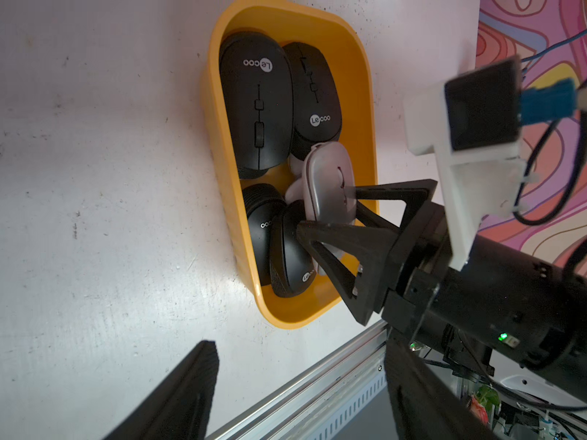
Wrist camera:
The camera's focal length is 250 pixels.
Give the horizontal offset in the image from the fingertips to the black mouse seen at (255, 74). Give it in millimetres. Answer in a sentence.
The left/right displacement of the black mouse seen at (255, 74) relative to the tool tip is 31mm to the left.
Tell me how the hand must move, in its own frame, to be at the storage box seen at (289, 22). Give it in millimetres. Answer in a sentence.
The gripper-frame move from the fingertips to the storage box is 7mm to the left, 128mm up and 174mm forward.
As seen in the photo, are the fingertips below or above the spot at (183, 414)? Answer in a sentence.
In the photo, the fingertips are above the spot at (183, 414).
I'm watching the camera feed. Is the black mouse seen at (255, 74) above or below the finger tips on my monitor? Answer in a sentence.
The black mouse seen at (255, 74) appears above the finger tips in the image.
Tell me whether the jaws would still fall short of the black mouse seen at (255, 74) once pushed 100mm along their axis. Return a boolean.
true
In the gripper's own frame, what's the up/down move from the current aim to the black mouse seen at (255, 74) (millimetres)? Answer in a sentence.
Relative to where the jaws point in the wrist view, the black mouse seen at (255, 74) is 94mm up.
